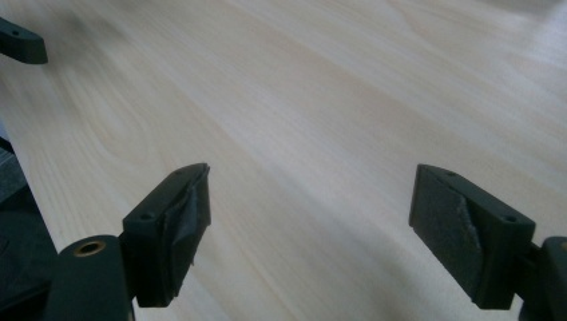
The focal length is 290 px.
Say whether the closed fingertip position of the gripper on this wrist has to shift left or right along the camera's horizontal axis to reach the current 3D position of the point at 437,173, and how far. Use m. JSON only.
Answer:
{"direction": "right", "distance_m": 0.038}

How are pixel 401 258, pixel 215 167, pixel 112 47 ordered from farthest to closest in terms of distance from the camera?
pixel 112 47 → pixel 215 167 → pixel 401 258

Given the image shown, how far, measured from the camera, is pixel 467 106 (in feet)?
0.50

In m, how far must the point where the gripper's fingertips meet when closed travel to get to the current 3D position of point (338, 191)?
0.04

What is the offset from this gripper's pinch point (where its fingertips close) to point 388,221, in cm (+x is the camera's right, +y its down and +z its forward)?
(3.9, 2.1, 2.0)

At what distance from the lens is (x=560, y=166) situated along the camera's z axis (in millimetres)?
131

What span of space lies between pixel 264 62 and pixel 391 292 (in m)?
0.15

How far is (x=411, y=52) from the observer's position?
6.98 inches

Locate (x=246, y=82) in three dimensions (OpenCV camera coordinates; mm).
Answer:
(-23, -51, 188)

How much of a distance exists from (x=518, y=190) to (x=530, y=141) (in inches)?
1.12

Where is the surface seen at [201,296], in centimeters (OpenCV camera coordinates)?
(-3.7, 6.1, 13.0)

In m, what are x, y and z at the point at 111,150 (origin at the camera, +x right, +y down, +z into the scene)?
(-0.106, -0.006, 0.180)

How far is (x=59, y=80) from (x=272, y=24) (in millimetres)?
168

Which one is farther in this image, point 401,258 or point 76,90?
point 76,90

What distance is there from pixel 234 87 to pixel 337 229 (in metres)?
0.11

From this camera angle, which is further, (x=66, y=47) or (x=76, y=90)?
(x=66, y=47)

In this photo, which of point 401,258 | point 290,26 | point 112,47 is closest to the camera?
point 401,258

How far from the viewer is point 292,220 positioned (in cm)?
14.0

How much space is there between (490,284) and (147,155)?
170 millimetres

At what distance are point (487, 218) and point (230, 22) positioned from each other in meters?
0.21

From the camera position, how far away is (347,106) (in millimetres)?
166

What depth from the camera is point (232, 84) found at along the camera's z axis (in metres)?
0.19

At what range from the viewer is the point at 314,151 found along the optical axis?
0.510ft

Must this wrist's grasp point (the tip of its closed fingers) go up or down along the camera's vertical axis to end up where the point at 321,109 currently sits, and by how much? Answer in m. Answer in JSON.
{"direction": "up", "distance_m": 0.036}

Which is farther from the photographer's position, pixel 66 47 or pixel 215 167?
pixel 66 47

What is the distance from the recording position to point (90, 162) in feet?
0.58

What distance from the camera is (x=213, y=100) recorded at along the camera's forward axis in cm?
18.5
